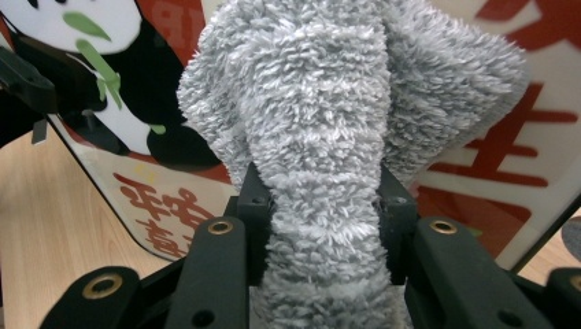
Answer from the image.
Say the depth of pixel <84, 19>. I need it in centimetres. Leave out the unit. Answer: 14.2
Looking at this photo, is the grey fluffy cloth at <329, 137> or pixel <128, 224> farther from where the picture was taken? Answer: pixel <128, 224>
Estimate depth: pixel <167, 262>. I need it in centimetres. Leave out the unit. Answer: 31.4
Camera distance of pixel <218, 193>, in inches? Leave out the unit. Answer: 7.8
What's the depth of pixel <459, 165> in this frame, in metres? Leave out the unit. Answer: 0.124
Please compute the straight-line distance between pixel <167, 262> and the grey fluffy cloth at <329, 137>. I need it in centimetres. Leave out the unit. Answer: 29.6
